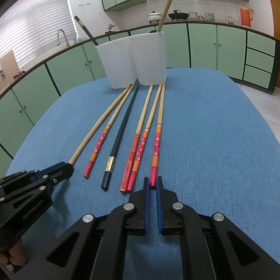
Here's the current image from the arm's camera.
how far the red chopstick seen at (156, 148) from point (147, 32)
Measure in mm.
2035

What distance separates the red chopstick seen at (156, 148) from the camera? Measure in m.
0.149

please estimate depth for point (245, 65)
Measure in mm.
995

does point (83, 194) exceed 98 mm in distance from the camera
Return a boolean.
True

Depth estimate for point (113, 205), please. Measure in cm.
11.6

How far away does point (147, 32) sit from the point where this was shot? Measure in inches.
56.8

